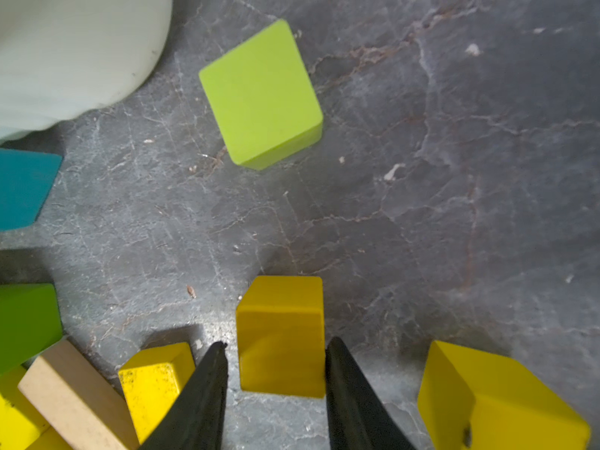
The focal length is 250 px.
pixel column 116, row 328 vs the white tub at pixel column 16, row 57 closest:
The white tub at pixel column 16, row 57.
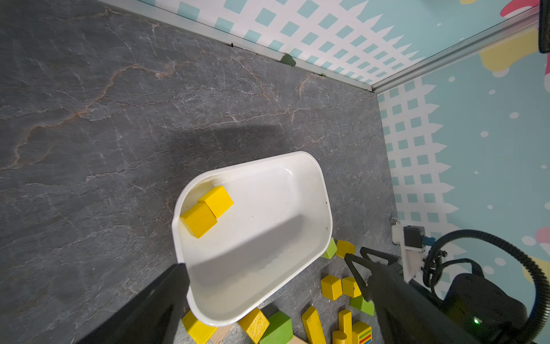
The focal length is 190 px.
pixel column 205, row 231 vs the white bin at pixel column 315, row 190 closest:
Pixel column 205, row 231.
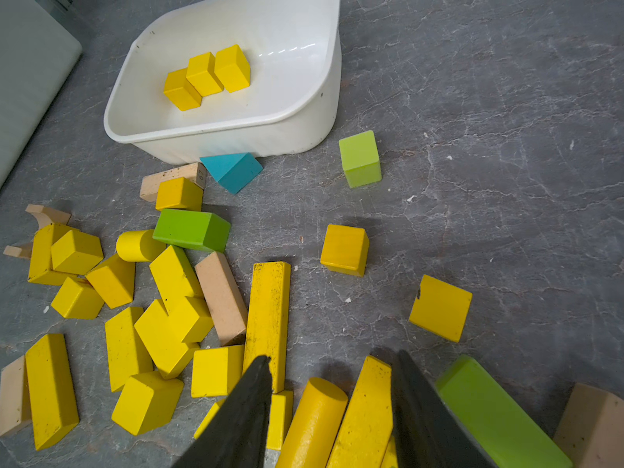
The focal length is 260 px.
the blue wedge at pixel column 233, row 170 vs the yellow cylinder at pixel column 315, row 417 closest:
The yellow cylinder.
